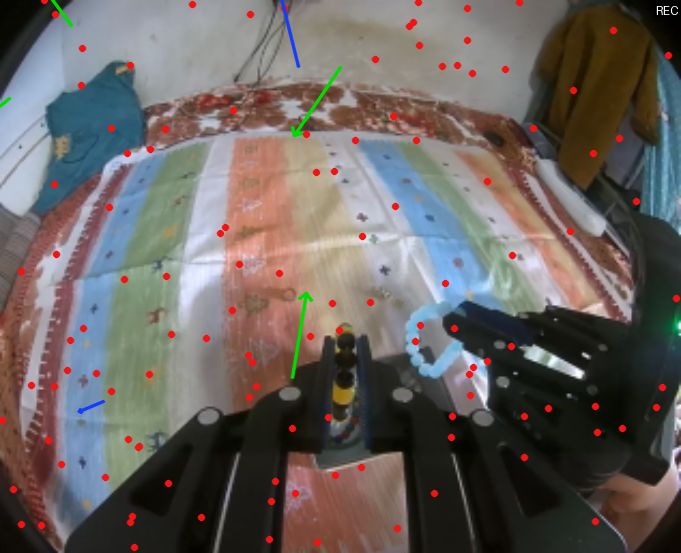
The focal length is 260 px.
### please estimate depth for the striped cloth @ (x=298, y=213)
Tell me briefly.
That's 42.6cm.

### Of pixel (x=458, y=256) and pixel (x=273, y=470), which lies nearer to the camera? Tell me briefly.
It's pixel (x=273, y=470).

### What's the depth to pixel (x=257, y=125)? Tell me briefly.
60.9cm.

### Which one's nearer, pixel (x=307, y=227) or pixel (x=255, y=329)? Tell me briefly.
It's pixel (x=255, y=329).

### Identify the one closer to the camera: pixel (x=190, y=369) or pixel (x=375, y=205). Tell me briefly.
Pixel (x=190, y=369) sits closer.

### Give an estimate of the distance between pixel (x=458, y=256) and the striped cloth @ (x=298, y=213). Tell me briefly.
That's roughly 28.5cm.

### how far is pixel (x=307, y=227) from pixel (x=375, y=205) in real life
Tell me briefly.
They're about 13.7cm apart.

